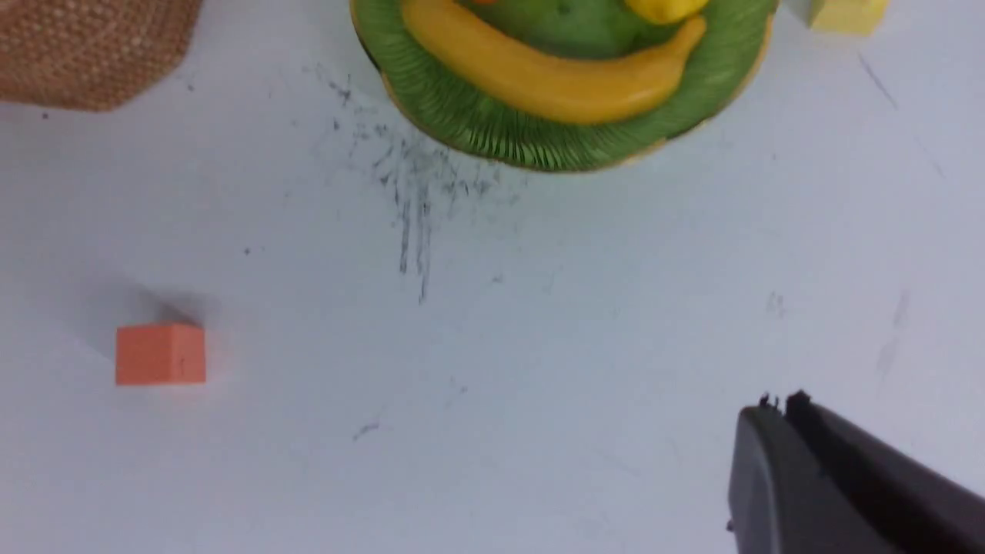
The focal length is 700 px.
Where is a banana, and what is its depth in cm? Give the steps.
Location: (572, 91)
Endpoints: (436, 57), (682, 72)
Size in the image = sqrt((682 - 436)^2 + (72 - 57)^2) = 246 px
Physical size ≈ 13.9 cm
Distance from the camera = focal length * physical size / size in the image = 700 * 13.9 / 246 = 39.6 cm
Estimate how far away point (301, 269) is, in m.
0.44
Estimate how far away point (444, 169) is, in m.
0.44
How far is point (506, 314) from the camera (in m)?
0.42
